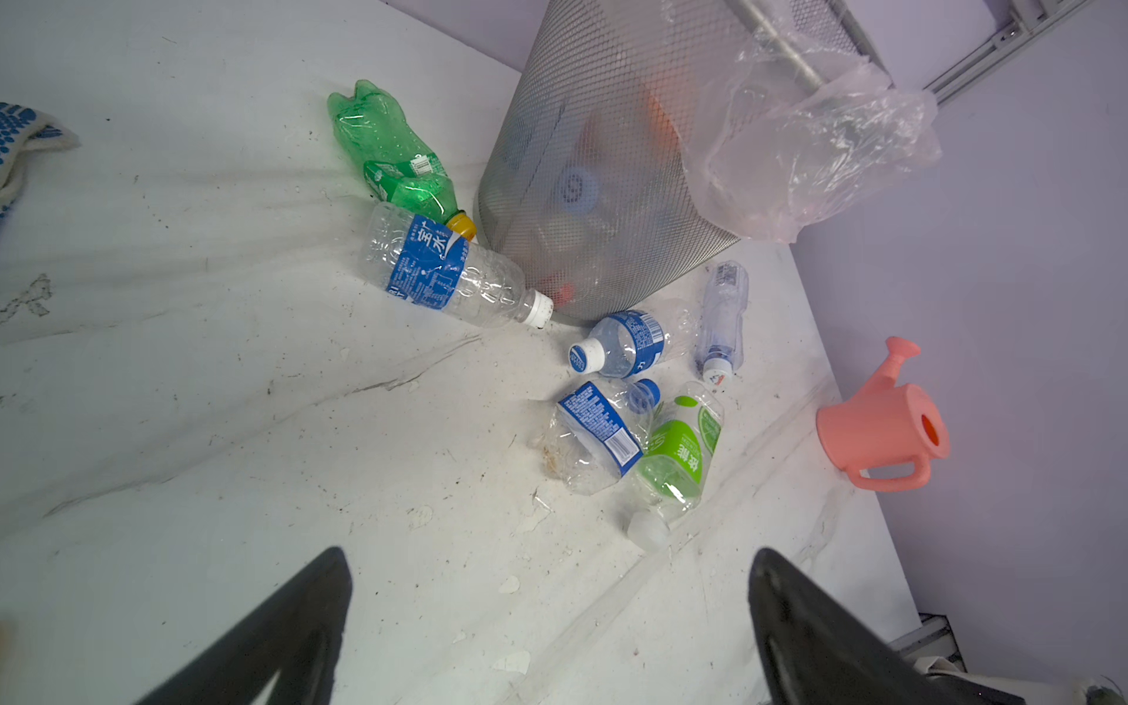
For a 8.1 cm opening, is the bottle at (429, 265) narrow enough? yes
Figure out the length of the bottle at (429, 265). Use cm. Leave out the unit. 15.8
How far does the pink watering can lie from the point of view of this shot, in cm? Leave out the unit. 52.6
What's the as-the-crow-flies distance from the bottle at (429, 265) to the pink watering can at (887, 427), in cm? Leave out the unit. 60.5
